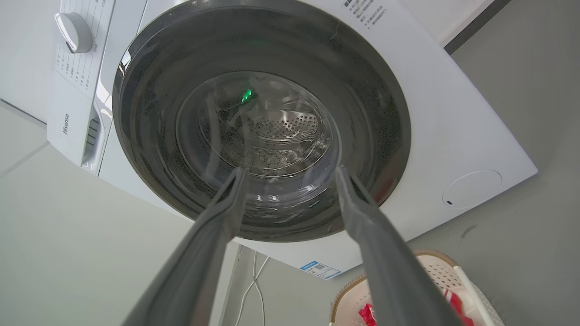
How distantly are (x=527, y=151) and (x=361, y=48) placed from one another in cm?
47.5

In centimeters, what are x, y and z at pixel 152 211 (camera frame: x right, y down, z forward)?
(-73.1, 27.5, 120.0)

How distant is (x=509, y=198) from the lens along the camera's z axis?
0.453 metres

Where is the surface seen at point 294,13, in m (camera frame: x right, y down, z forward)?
(0.007, -0.171, 0.259)

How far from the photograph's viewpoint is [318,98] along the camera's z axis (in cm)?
32.8

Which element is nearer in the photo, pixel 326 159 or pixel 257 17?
pixel 257 17

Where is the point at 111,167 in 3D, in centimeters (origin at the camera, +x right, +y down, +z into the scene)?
(-38.8, 1.4, 48.4)

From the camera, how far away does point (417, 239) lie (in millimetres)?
573

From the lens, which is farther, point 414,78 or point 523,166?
point 523,166

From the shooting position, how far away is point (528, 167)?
0.415 meters

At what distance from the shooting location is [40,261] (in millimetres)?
867

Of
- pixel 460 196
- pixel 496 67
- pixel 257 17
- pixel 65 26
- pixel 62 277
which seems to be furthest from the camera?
pixel 62 277

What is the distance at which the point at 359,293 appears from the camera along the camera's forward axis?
20.02 inches

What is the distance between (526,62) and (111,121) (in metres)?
0.993

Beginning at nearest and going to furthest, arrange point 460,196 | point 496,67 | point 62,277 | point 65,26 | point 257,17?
point 257,17 → point 65,26 → point 460,196 → point 496,67 → point 62,277

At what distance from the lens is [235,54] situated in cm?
30.1

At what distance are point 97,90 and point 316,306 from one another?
84.5 cm

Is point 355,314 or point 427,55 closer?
point 427,55

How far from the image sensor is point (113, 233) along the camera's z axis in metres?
1.070

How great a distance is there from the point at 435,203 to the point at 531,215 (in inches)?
6.45

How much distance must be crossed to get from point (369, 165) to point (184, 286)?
36.0 cm

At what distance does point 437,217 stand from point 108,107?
72.7 cm

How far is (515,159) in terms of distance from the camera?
1.322 ft
